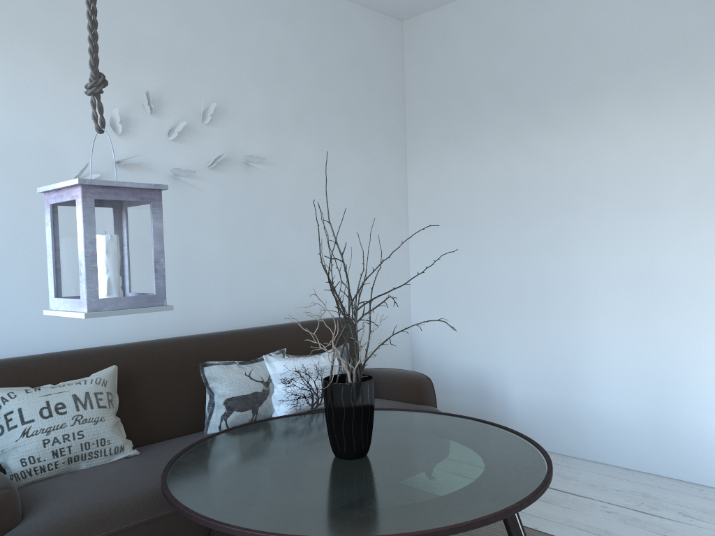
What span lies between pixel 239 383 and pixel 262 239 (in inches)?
38.6

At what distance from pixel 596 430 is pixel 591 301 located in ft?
2.37

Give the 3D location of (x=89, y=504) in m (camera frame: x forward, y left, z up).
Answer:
(1.93, 0.84, -0.70)

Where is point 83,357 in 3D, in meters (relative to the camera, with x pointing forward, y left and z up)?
(2.54, 1.13, -0.32)

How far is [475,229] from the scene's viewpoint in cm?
395

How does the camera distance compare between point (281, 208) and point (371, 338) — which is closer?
point (281, 208)

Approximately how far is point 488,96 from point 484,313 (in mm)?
1350

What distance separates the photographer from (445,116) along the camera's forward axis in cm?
407

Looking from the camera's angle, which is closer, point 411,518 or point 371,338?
point 411,518

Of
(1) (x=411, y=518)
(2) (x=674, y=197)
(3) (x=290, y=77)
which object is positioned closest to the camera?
(1) (x=411, y=518)

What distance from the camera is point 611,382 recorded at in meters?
3.38

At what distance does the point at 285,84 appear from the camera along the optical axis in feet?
11.7

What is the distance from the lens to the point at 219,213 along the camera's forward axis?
3256 millimetres

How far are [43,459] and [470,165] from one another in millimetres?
2892

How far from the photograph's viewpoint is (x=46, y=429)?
2.20 meters

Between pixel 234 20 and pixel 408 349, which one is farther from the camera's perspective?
pixel 408 349

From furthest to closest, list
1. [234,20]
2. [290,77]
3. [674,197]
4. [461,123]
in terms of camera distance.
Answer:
[461,123] > [290,77] > [234,20] > [674,197]

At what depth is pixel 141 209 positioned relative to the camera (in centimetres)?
153

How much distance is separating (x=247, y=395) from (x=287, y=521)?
3.91 ft

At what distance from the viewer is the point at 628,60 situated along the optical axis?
323 centimetres

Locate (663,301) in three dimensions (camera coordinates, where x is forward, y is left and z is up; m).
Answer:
(3.17, -1.57, -0.12)

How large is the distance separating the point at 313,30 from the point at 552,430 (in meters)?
2.77

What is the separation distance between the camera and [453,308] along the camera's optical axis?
410cm
